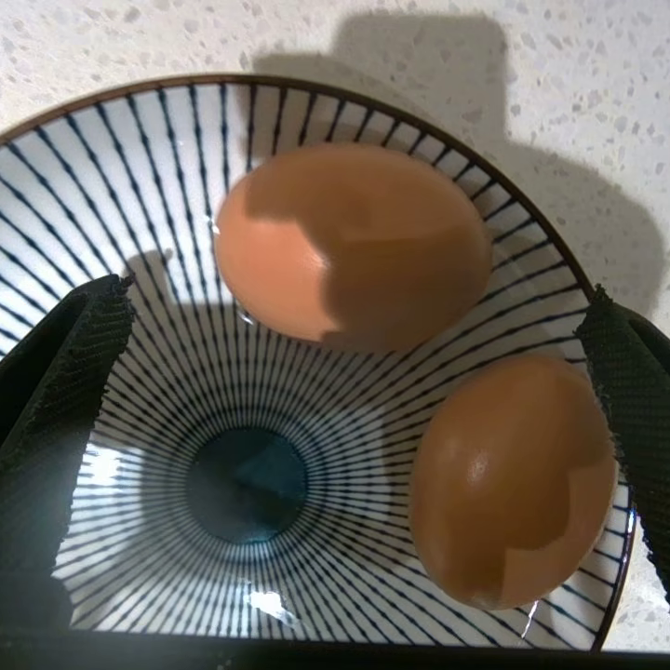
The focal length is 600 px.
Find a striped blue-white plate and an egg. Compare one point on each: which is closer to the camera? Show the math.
Striped blue-white plate: pixel (169, 584), depth ≈ 15.4 cm
Egg: pixel (513, 471), depth ≈ 12.5 cm
Comparison: 12.5 < 15.4
Answer: egg
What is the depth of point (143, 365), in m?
0.153
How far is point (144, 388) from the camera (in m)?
0.153
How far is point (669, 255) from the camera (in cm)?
17.3
